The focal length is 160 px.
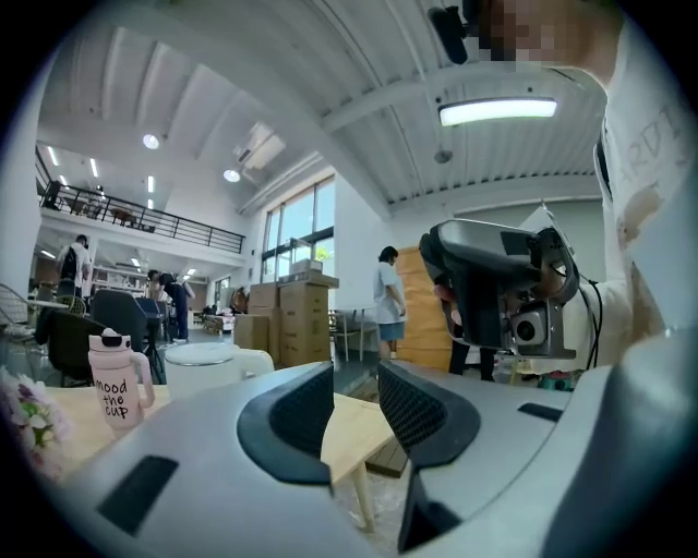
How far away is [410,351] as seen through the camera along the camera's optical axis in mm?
2534

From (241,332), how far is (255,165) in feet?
17.264

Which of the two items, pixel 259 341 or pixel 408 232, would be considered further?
pixel 408 232

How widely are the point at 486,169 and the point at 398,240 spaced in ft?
6.366

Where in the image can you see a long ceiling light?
[496,112]

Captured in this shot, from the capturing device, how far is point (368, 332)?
2.903m

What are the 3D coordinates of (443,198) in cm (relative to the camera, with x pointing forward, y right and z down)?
(256.4, 162.9, -142.3)

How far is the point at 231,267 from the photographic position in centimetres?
580.0

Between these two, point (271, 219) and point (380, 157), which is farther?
point (271, 219)

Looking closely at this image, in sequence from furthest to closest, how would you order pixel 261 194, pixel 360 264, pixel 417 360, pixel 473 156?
pixel 261 194
pixel 360 264
pixel 417 360
pixel 473 156

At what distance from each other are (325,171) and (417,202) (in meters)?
3.007

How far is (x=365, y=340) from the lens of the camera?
2.904 meters

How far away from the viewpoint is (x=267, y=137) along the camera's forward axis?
3446 millimetres

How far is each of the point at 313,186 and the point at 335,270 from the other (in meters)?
3.083

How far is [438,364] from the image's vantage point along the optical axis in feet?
7.418

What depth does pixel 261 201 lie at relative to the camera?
5368mm

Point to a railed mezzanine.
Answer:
[143, 223]

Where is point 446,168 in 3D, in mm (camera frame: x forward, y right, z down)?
(2022, 1428, -1667)

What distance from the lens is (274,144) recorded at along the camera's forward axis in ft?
12.101
